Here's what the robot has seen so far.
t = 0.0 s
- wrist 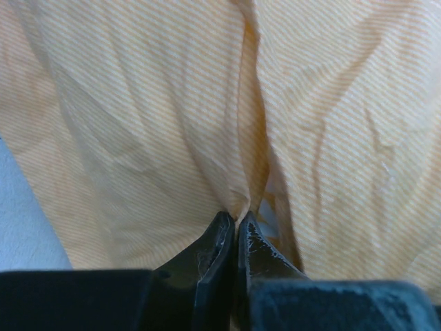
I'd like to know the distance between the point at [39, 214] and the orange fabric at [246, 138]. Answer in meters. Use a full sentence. As the crow flies, the point at [39, 214] to the orange fabric at [246, 138] is 0.172 meters.
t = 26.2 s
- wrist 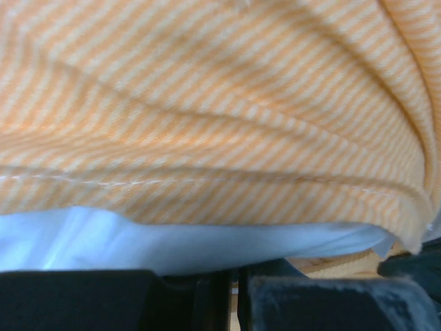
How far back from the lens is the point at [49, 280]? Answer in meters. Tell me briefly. The scene depth at the point at [49, 280] is 0.035 meters.
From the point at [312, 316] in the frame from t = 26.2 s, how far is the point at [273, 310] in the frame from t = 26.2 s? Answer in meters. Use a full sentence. The distance from the point at [312, 316] in the frame from t = 26.2 s to the point at [273, 310] in the frame from t = 26.2 s is 0.004 meters.
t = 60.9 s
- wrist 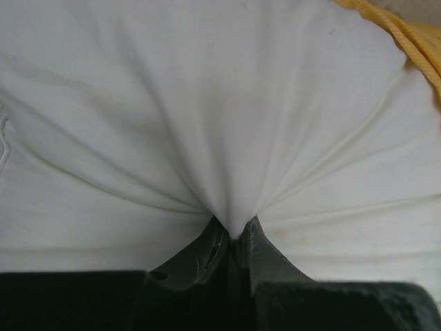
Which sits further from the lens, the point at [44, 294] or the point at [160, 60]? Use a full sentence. Of the two, the point at [160, 60] and the point at [44, 294], the farther is the point at [160, 60].
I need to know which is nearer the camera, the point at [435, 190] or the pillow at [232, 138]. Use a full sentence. When the point at [435, 190] and the pillow at [232, 138] are compared by distance to the camera, the closer is the pillow at [232, 138].
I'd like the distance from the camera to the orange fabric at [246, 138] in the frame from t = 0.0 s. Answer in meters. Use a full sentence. The orange fabric at [246, 138] in the frame from t = 0.0 s appears at a camera distance of 0.155 meters.
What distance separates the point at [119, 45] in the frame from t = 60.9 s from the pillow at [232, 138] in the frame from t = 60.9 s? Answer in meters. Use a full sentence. The 3D distance between the point at [119, 45] in the frame from t = 60.9 s and the pillow at [232, 138] in the frame from t = 60.9 s comes to 0.069 meters.
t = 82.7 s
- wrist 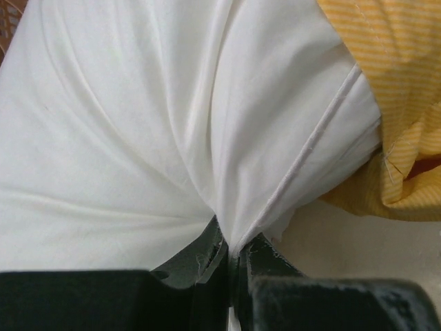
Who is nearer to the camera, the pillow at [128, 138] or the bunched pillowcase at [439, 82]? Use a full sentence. In the comparison between the pillow at [128, 138] and the bunched pillowcase at [439, 82], the closer to the camera is the bunched pillowcase.
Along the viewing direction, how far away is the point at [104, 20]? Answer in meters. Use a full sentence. From where the picture was taken, the point at [104, 20] is about 0.143 meters away.
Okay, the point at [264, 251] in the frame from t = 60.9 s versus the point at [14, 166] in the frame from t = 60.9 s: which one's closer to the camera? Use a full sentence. In the depth comparison of the point at [264, 251] in the frame from t = 60.9 s and the point at [14, 166] in the frame from t = 60.9 s, the closer one is the point at [264, 251] in the frame from t = 60.9 s.
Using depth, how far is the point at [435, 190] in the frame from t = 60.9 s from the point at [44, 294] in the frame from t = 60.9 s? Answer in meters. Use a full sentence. The point at [435, 190] in the frame from t = 60.9 s and the point at [44, 294] in the frame from t = 60.9 s sit about 0.208 meters from each other.
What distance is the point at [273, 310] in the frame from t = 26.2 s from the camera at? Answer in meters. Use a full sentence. The point at [273, 310] in the frame from t = 26.2 s sits 0.030 meters from the camera.
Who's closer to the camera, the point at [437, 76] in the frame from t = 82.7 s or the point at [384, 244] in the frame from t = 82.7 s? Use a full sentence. Of the point at [437, 76] in the frame from t = 82.7 s and the point at [384, 244] in the frame from t = 82.7 s, the camera is closer to the point at [437, 76] in the frame from t = 82.7 s.
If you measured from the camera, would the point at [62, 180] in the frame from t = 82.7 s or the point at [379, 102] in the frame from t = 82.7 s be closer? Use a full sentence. Looking at the point at [62, 180] in the frame from t = 82.7 s and the point at [379, 102] in the frame from t = 82.7 s, what sits nearer the lens is the point at [379, 102] in the frame from t = 82.7 s.
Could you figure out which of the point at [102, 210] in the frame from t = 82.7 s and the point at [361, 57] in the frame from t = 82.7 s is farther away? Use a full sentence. From the camera's viewpoint, the farther of the point at [102, 210] in the frame from t = 82.7 s and the point at [361, 57] in the frame from t = 82.7 s is the point at [102, 210] in the frame from t = 82.7 s.
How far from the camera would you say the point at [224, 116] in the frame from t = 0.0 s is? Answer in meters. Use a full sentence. From where the picture was taken, the point at [224, 116] in the frame from t = 0.0 s is about 0.150 meters away.
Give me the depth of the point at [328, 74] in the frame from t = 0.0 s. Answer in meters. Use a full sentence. Seen from the camera, the point at [328, 74] in the frame from t = 0.0 s lies at a depth of 0.156 meters.
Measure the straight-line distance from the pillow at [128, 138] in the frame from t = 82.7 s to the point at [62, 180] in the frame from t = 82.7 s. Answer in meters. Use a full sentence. The Euclidean distance from the pillow at [128, 138] in the frame from t = 82.7 s to the point at [62, 180] in the frame from t = 82.7 s measures 0.046 meters.
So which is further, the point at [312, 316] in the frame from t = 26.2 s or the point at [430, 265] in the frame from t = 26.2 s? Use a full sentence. Comparing how far the point at [312, 316] in the frame from t = 26.2 s and the point at [430, 265] in the frame from t = 26.2 s are from the camera, the farther is the point at [430, 265] in the frame from t = 26.2 s.
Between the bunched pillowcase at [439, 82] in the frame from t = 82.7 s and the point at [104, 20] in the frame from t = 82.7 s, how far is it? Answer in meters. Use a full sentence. From the point at [104, 20] in the frame from t = 82.7 s to the bunched pillowcase at [439, 82] in the frame from t = 82.7 s it is 0.146 meters.
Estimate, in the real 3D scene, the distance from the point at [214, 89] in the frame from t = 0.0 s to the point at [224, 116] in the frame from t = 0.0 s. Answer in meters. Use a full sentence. Measured point to point, the point at [214, 89] in the frame from t = 0.0 s and the point at [224, 116] in the frame from t = 0.0 s are 0.014 meters apart.
